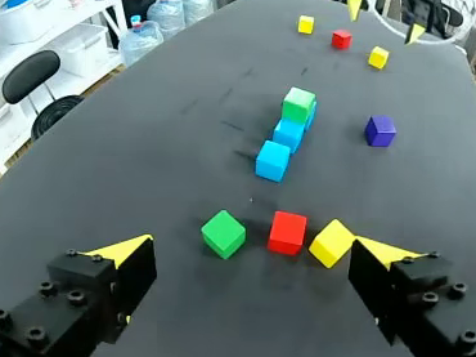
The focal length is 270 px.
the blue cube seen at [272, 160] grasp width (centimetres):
3.3
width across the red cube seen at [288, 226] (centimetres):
3.1
